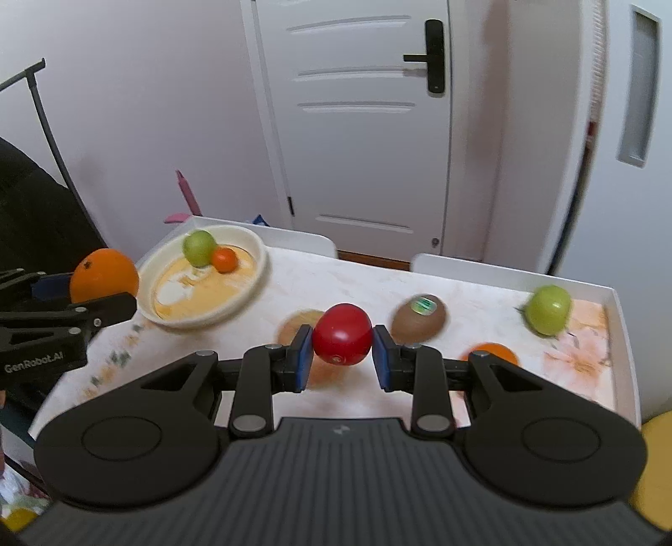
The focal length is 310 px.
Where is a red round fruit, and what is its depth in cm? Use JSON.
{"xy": [342, 334], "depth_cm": 13.1}
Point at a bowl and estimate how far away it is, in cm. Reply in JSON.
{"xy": [260, 262], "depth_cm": 39.1}
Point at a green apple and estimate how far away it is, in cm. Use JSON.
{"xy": [547, 309], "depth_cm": 27.3}
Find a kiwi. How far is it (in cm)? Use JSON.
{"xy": [419, 318], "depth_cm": 29.9}
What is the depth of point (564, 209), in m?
0.323
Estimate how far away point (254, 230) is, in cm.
45.4
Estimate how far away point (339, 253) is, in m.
1.644
